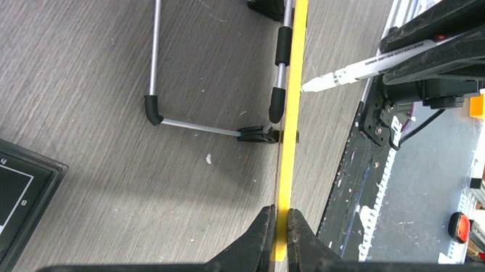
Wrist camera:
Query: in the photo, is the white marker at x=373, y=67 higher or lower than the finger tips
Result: In the photo, the white marker at x=373, y=67 appears higher than the finger tips.
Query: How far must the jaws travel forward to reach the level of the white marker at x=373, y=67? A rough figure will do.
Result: Still 7 centimetres.
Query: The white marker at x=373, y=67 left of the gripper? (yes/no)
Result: no
